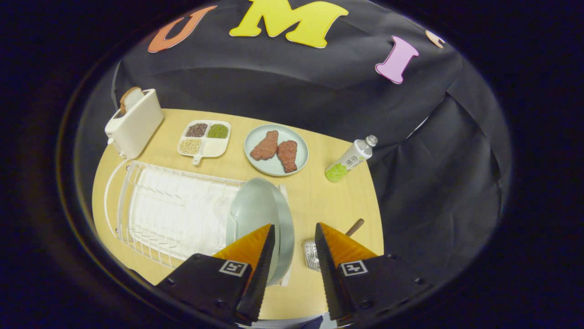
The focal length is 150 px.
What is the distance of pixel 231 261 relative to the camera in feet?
0.219

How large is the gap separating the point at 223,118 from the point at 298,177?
0.385m

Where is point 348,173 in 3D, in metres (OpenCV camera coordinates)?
(0.203, 0.024, 0.545)

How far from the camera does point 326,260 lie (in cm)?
8.4

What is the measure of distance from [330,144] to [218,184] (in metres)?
0.470

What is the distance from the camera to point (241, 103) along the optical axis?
1.700ft

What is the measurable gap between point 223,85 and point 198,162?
0.353 m

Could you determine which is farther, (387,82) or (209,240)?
(387,82)

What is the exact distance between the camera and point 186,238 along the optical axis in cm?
22.9

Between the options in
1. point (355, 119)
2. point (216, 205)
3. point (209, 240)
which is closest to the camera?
point (209, 240)

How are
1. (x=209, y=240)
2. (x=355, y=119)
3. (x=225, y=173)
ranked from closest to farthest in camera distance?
(x=209, y=240) → (x=225, y=173) → (x=355, y=119)

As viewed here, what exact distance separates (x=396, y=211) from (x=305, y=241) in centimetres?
76.9

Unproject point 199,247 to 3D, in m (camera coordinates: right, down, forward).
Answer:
(-0.223, 0.210, 0.229)

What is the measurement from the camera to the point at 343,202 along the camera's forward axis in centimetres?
46.0

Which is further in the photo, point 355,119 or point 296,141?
point 355,119

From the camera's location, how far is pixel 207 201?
0.305 m

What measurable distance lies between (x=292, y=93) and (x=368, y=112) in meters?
0.361

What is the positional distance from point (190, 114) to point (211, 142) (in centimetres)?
24.1

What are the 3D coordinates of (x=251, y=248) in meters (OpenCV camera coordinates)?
(-0.035, 0.072, 0.095)

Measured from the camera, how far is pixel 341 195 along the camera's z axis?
18.62 inches

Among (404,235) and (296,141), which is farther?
(404,235)

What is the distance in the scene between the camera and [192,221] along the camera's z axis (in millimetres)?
260

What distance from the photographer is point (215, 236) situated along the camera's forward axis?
266mm
